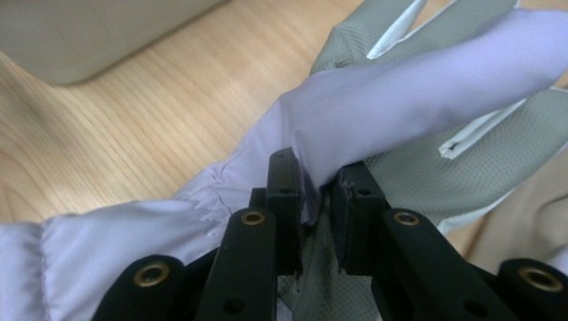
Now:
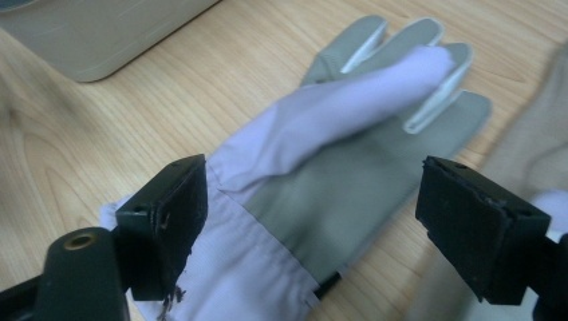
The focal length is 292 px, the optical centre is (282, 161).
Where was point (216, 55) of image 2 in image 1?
[217, 65]
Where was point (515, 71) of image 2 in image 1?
hidden
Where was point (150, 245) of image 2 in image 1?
on the gripper
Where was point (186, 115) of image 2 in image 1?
[183, 133]
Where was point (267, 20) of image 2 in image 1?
[273, 30]
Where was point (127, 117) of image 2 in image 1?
[112, 130]
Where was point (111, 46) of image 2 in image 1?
[95, 46]
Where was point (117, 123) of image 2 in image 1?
[98, 138]
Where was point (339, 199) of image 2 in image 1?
hidden
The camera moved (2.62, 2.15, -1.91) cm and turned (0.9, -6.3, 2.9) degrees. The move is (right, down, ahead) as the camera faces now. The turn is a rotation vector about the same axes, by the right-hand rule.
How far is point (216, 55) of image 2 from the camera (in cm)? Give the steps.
Same point in image 1: (217, 65)
Lens distortion: small
With the camera's turn undone = (217, 65) rotated by (-0.9, 6.3, -2.9) degrees = (246, 74)
Shift in x = 246 - 216 = 30 px
Pixels from centre = 246 - 282 = -36 px
Depth = (focal length × move right - pixels from centre × move ahead) / shift = (292 × 2.62 - (-36) × (-1.91)) / 30 = (765.04 - 68.76) / 30 = 696.28 / 30 = 23.2 cm
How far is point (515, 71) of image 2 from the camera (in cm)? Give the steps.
Same point in image 1: hidden, so can't triangulate
Depth ≈ 21.1 cm
